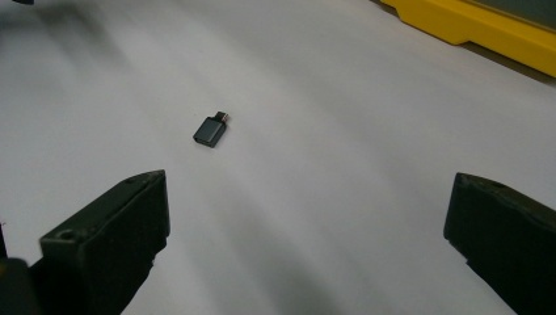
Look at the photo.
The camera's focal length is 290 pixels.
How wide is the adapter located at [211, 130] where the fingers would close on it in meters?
Roughly 0.015 meters.
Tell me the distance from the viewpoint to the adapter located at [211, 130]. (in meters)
Roughly 0.185 meters.
